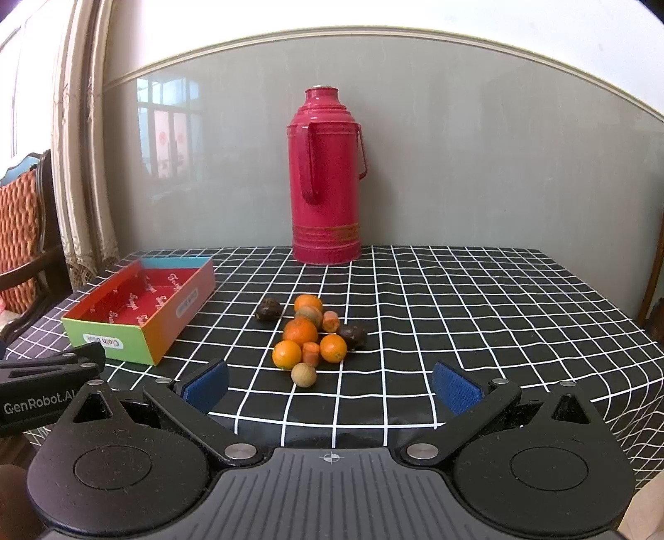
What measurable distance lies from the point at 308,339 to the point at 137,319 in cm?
28.8

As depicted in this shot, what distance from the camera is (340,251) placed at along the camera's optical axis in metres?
0.612

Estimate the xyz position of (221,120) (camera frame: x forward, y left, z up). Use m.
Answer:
(0.643, 0.268, 0.406)

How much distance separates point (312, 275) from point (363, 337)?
0.243 meters

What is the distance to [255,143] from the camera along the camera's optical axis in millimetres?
664

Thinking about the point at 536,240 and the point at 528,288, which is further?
the point at 536,240

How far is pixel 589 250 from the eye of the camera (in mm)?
687

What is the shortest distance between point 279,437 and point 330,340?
124 mm

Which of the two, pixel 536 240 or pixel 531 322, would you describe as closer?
pixel 531 322

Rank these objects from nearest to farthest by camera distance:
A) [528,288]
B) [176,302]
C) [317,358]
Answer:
[317,358]
[176,302]
[528,288]

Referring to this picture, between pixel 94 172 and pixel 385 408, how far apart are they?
0.878m

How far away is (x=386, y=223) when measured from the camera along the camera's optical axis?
71.7cm

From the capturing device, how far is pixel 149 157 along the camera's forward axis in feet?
2.239

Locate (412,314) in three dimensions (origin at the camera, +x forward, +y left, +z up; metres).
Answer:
(0.434, -0.116, -0.038)

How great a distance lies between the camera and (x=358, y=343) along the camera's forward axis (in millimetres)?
352

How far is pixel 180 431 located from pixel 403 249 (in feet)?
2.204

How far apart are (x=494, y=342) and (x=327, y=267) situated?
34.9 centimetres

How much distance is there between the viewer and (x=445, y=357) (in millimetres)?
339

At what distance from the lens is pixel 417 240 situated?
2.385ft

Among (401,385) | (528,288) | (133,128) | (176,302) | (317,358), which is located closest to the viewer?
(401,385)

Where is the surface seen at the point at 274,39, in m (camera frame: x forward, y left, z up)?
(0.557, 0.138, 0.592)

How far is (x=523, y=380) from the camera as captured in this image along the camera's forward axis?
0.285 m

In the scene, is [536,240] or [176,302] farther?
[536,240]
